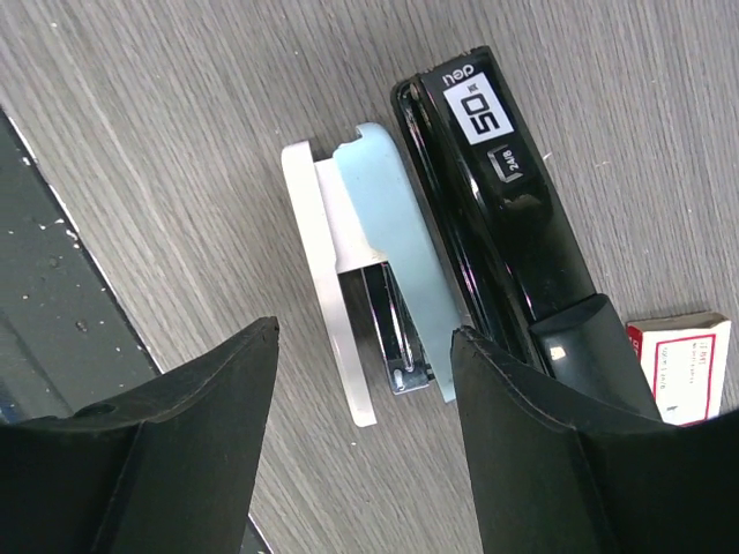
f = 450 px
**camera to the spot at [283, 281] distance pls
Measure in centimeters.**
In camera coordinates, the spot at [283, 281] has a depth of 17.6 centimeters.

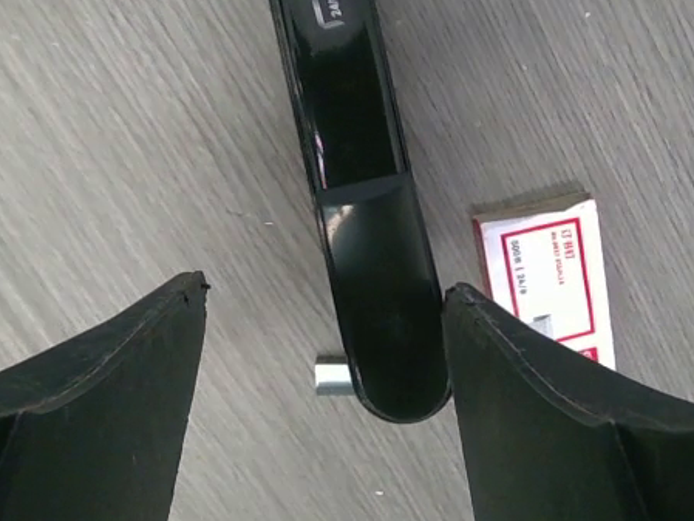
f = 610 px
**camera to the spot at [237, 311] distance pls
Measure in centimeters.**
In camera coordinates, the spot at [237, 311] has a depth of 22.0 centimeters.

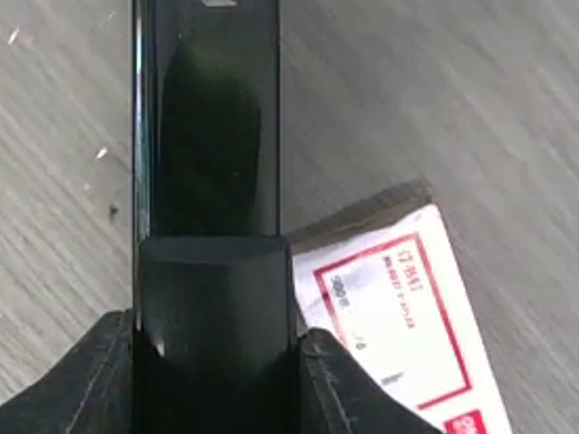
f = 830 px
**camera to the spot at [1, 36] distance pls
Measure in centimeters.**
In camera coordinates, the spot at [1, 36] has a depth of 19.4 centimeters.

